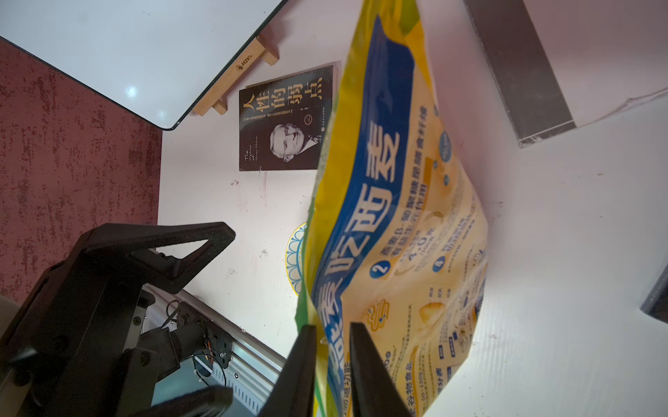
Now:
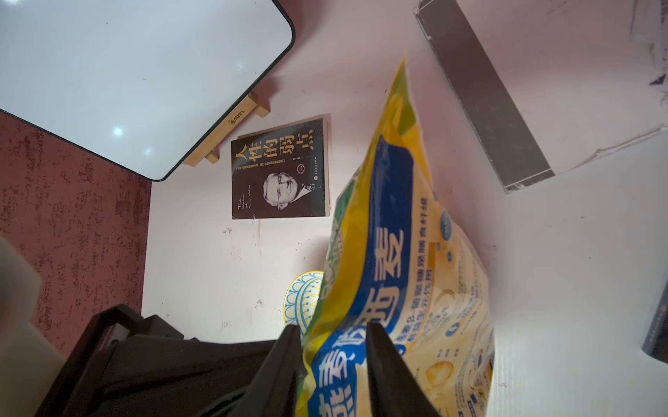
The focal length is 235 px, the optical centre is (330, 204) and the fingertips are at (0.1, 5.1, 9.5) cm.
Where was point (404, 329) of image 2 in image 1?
[390, 240]
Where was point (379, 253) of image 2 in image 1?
[372, 150]
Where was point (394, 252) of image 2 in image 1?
[389, 153]
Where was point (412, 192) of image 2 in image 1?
[411, 97]
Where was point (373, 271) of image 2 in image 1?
[365, 165]
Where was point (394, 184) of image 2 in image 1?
[391, 83]
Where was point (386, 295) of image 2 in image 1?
[379, 196]
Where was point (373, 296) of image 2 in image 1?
[365, 193]
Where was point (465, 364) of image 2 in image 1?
[453, 304]
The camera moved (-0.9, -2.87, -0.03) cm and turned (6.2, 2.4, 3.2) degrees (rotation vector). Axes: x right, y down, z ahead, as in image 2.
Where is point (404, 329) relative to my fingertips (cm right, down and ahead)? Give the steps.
Same point in image 1: (390, 240)
Lens distortion: small, but non-square pixels can throw off triangulation
Depth by eye ≈ 10.9 cm
Right of the camera ≈ 3.4 cm
Down from the camera ≈ 5.4 cm
From the fingertips = (right, down, depth) - fingertips = (3.4, 5.4, 10.9) - (0.1, 5.1, 9.5) = (3.3, 0.3, 1.4) cm
Would the fingertips close on that exact spot? maybe
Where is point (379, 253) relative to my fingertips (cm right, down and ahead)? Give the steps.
Same point in image 1: (372, 150)
Lens distortion: small
Without the rotation = (372, 150) rotated by (-6.2, -2.4, -3.2) degrees = (359, 175)
Disparity in y = 175 - 253 = -78 px
Pixels from centre = 175 - 204 = -29 px
Depth = (focal length * move down - pixels from centre * move ahead) / disparity = (235 * (-2.87) - (-29) * (-0.03)) / (-78) = (-674.45 - 0.87) / (-78) = -675.32 / (-78) = 8.7 cm
Right of the camera = (x - centre x) * depth / focal length = (379 - 330) * 8.7 / 235 = 1.8 cm
Down from the camera = (y - centre y) * depth / focal length = (253 - 204) * 8.7 / 235 = 1.8 cm
From the fingertips = (right, down, depth) - fingertips = (1.8, 1.8, 8.7) - (0.1, 5.1, 9.5) = (1.7, -3.3, -0.8) cm
Would the fingertips close on that exact spot? no
